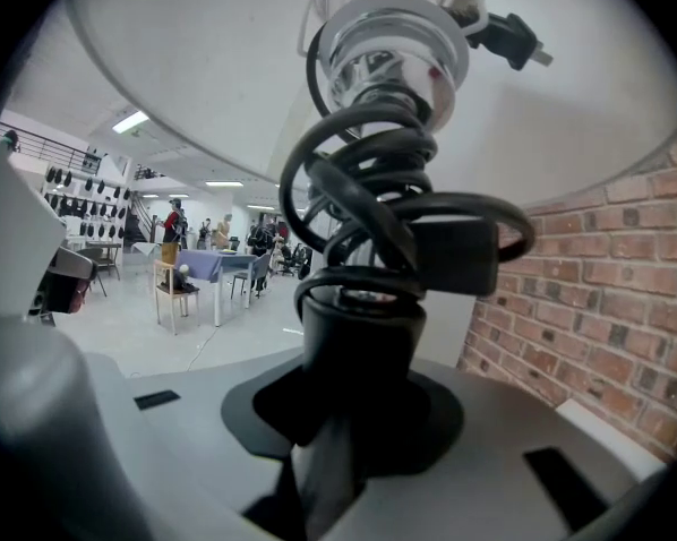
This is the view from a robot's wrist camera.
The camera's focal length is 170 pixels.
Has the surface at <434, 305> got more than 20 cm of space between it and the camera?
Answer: yep
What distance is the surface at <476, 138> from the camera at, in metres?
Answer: I'd say 0.425 m.
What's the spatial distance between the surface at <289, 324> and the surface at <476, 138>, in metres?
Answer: They're about 2.375 m apart.
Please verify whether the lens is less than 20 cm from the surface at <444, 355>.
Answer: nope
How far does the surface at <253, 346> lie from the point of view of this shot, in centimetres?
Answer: Somewhere near 147.5 cm.
